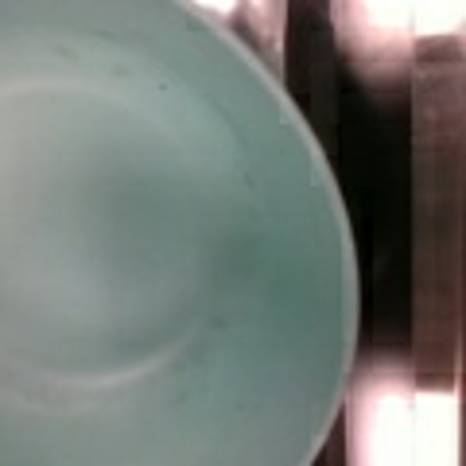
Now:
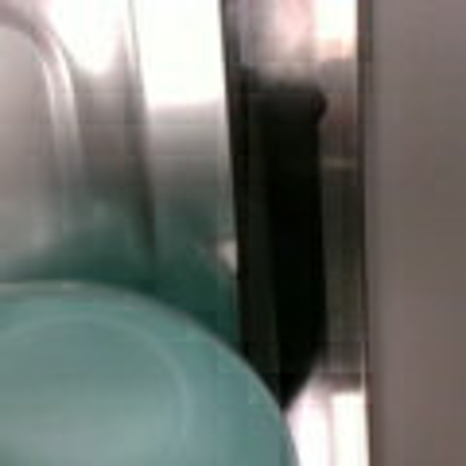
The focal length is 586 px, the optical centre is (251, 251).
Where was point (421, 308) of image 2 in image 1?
out of view
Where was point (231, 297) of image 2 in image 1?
[277, 73]
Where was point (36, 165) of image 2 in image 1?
out of view
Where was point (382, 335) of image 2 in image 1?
out of view
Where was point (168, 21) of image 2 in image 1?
out of view
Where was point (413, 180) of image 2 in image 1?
out of view
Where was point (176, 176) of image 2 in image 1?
out of view
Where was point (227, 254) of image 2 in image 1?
[274, 6]
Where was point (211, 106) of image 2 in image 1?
out of view
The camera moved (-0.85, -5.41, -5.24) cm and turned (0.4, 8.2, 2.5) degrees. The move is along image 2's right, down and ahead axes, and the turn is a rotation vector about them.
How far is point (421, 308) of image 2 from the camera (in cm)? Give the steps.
Same point in image 1: out of view, so can't triangulate
Depth ≈ 23.7 cm
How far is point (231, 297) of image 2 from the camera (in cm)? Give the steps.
Same point in image 1: (277, 73)
Lens distortion: small
With the camera's turn undone = (277, 73) rotated by (-0.4, -8.2, -2.5) degrees = (185, 77)
Parallax in y = 77 − 297 = -220 px
Pixels from centre = 77 − 251 = -174 px
Depth = (focal length × move down − pixels from centre × move ahead) / parallax = (586 × (-5.41) − (-174) × (-5.24)) / (-220) = (-3170.26 − 911.76) / (-220) = -4082.02 / (-220) = 18.6 cm
